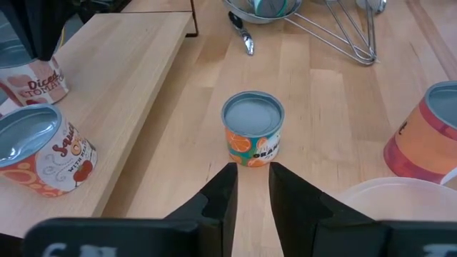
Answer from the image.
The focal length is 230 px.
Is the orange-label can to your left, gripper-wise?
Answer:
No
